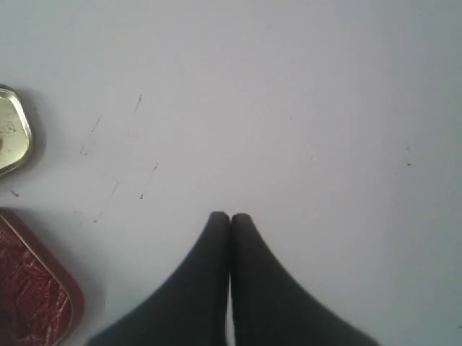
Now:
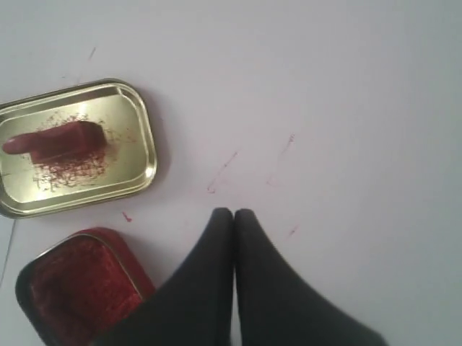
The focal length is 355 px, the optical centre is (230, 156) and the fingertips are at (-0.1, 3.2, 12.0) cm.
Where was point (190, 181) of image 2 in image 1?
[64, 150]
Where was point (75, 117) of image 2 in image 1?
out of view
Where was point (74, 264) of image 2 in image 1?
out of view
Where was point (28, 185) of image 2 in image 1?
out of view
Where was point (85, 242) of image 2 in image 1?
out of view
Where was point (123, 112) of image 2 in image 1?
[4, 110]
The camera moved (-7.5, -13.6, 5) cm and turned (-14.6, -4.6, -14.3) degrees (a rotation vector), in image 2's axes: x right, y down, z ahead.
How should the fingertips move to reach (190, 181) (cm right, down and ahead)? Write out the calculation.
In image 1: (64, 150)
Lens distortion: small
Without the rotation = (64, 150) rotated by (14.6, 4.6, 14.3) degrees = (108, 21)
Disparity in y = 21 - 181 = -160 px
Pixels from centre = 21 - 156 = -135 px
Depth = (focal length * move down - pixels from centre * move ahead) / disparity = (355 * (-13.6) - (-135) * 5) / (-160) = (-4828 - (-675)) / (-160) = -4153 / (-160) = 26.0 cm
Right of the camera = (x - centre x) * depth / focal length = (190 - 230) * 26.0 / 355 = -2.9 cm
Down from the camera = (y - centre y) * depth / focal length = (181 - 156) * 26.0 / 355 = 1.8 cm
From the fingertips = (right, down, depth) - fingertips = (-2.9, 1.8, 26.0) - (-0.1, 3.2, 12.0) = (-2.8, -1.4, 14.0) cm
Between the fingers? no
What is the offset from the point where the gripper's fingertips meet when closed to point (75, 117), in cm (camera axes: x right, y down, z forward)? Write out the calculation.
In image 1: out of view, so can't triangulate
Depth by eye: about 26.5 cm
Right of the camera: about -11.4 cm
Down from the camera: about -2.9 cm
From the fingertips = (right, down, depth) - fingertips = (-11.4, -2.9, 26.5) - (-0.1, 3.2, 12.0) = (-11.3, -6.1, 14.5) cm
Between the fingers? no
